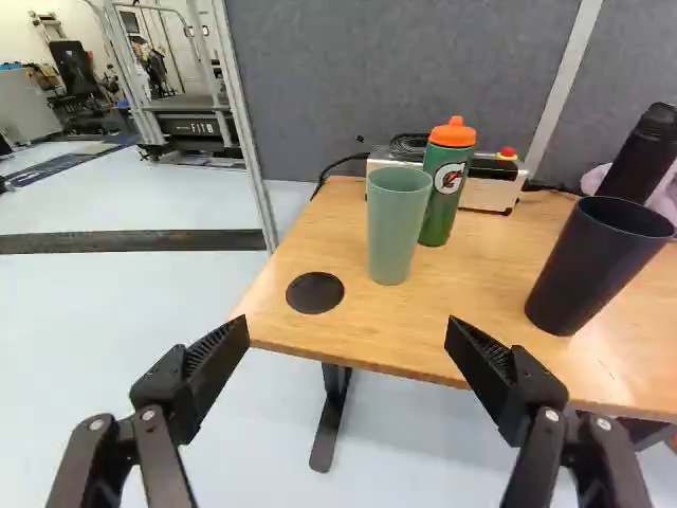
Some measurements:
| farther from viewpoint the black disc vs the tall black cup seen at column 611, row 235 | black disc |
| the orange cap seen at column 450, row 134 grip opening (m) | 0.06 |
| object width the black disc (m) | 0.09 |
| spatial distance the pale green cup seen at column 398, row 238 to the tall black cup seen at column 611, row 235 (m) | 0.22 |
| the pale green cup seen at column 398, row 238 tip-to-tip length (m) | 0.17 |
